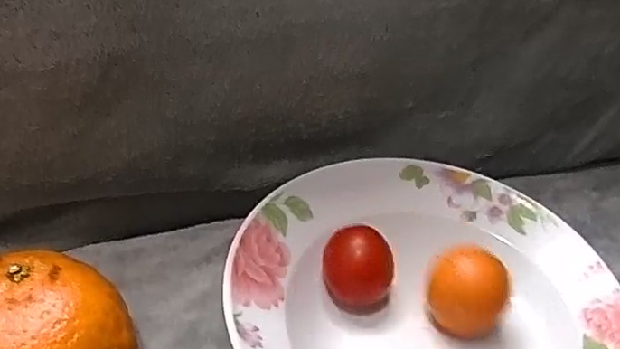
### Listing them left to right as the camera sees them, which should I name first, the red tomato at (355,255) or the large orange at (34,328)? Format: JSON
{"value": "the large orange"}

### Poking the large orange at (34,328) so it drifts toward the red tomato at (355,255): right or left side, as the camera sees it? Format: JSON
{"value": "left"}

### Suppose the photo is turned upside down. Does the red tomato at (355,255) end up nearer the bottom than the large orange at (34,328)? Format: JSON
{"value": "yes"}

